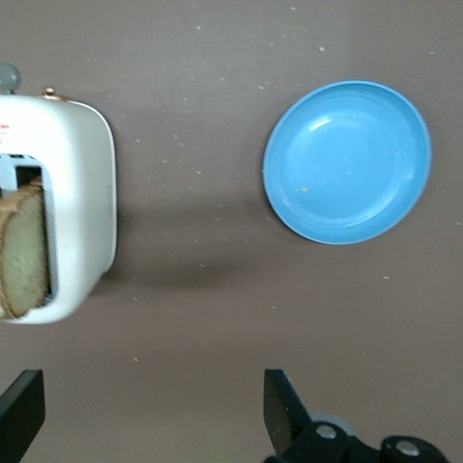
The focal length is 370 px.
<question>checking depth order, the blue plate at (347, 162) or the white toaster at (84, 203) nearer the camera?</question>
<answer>white toaster</answer>
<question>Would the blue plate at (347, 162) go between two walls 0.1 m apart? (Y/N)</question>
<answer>N</answer>
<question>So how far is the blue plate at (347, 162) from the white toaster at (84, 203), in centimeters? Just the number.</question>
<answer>33.0</answer>
